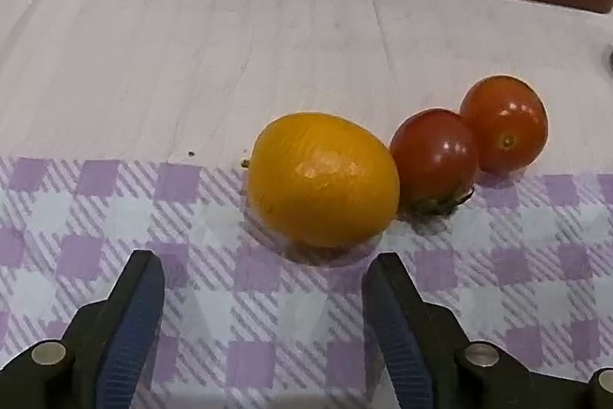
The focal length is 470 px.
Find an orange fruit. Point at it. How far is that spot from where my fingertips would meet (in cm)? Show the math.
Where the fingertips would meet: at (261, 260), depth ~ 13.1 cm
Orange fruit: at (322, 177), depth ~ 11.1 cm
Ahead = object depth - fingertip depth = 11.1 - 13.1 = -2.0 cm
Right of the fingertips ~ 1.4 cm
Down from the fingertips ~ -2.5 cm
Straight-line distance = sqrt(ahead**2 + right**2 + down**2) = sqrt((-2.0)**2 + 1.4**2 + (-2.5)**2) = 3.5 cm
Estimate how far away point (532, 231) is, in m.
0.130
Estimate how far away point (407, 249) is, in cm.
12.8
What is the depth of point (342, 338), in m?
0.114
